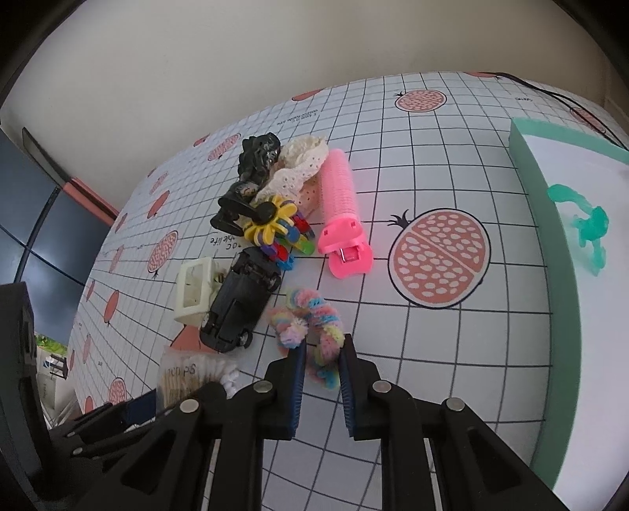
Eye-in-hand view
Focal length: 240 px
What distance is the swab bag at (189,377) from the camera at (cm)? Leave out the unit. 13.2
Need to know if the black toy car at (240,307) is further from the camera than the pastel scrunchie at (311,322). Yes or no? Yes.
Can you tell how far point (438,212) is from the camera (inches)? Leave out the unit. 5.5
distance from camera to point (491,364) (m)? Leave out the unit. 0.092
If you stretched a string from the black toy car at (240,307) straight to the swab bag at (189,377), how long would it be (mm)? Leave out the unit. 61
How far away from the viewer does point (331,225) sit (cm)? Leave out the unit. 13.5
